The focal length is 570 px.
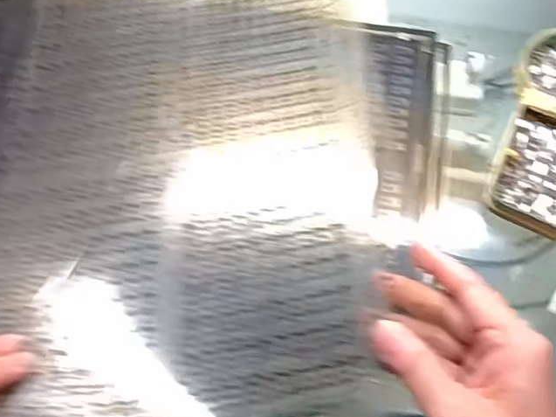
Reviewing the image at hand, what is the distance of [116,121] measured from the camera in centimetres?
41.5

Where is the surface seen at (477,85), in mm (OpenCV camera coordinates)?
(213, -130, 578)

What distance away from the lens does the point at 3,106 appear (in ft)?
1.40

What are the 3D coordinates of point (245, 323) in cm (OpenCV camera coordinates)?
(-1.5, 6.2, 34.8)

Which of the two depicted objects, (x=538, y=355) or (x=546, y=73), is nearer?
(x=538, y=355)

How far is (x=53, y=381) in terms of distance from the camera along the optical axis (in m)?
0.34

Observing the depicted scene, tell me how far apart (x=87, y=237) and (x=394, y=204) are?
0.19m

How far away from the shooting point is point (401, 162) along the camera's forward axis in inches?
15.35

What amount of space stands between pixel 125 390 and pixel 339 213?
0.15 metres

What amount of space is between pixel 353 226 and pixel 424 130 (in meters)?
0.10

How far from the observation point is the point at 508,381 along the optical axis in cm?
27.4

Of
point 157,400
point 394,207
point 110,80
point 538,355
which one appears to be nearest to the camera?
point 538,355

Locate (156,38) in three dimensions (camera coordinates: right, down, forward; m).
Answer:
(-0.090, -0.130, 0.439)

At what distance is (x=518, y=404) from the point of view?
27.0cm

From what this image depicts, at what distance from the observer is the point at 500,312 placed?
285mm

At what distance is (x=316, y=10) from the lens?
0.43 meters

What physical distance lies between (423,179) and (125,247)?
0.19 m

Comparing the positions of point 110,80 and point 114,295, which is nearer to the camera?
point 114,295

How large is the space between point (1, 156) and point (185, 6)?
163 millimetres

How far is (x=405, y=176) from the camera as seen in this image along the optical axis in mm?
386

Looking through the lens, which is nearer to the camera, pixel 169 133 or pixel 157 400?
pixel 157 400

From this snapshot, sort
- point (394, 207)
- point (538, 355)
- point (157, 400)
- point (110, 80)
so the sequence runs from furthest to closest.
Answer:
point (110, 80) → point (394, 207) → point (157, 400) → point (538, 355)

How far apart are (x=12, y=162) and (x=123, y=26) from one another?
4.85 inches
